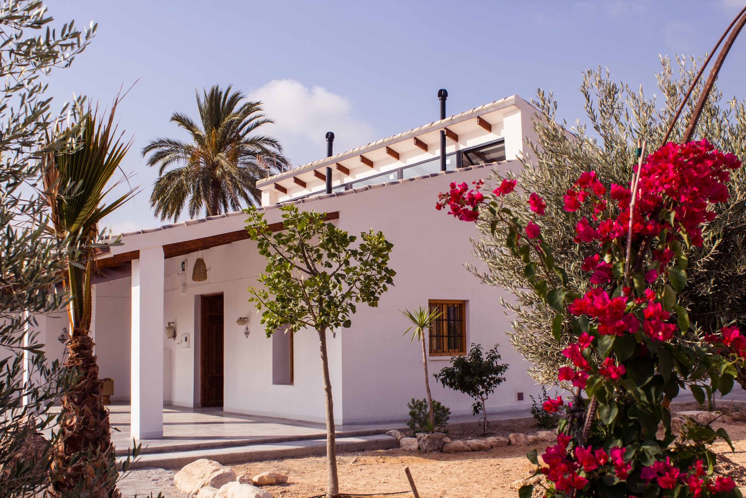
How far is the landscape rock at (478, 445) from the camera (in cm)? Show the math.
Edges: (467, 445), (491, 445)
Actual size ≈ 36.6 cm
Size in pixels = 491 − 467 = 24 px
Focal length ≈ 620 px
Distance = focal length × actual size / size in pixels = 620 × 36.6 / 24 = 945.5 cm
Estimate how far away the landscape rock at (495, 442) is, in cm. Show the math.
Edges: (485, 440), (508, 439)
Actual size ≈ 35.9 cm
Size in pixels = √((508 − 485)² + (440 − 439)²) = 23 px
Distance = focal length × actual size / size in pixels = 620 × 35.9 / 23 = 967.7 cm
